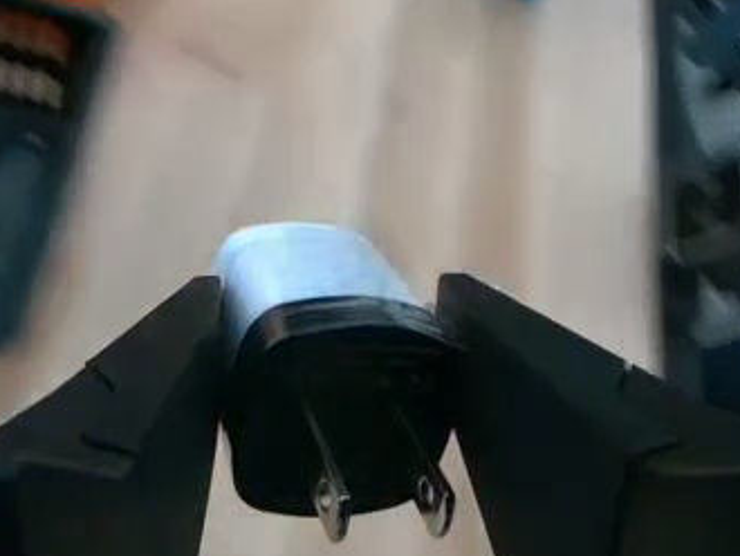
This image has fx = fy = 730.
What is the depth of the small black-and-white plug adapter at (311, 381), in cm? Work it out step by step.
Real span ≈ 2.9 cm
Opposite edges: (225, 385), (454, 375)
Apparent span = √((454 - 225)² + (385 - 375)²) = 229 px
Distance from the camera = focal length · real span / apparent span = 730 · 2.9 / 229 = 9.2 cm
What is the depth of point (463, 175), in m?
0.311
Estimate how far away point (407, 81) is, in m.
0.324
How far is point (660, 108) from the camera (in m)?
0.363
